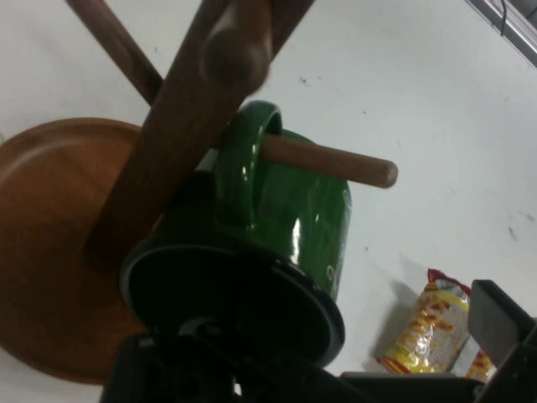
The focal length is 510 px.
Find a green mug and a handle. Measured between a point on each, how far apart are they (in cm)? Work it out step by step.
Green mug: pixel (245, 249), depth ≈ 16.9 cm
Handle: pixel (236, 165), depth ≈ 16.1 cm
Offset in the image plane ≈ 2.8 cm
Depth offset = 16.9 - 16.1 = 0.8 cm
Straight-line distance = √(offset in the image plane² + depth offset²) = √(2.8² + 0.8²) = 2.9 cm
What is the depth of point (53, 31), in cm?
32.9
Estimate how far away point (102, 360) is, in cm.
25.1
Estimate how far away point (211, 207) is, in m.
0.178
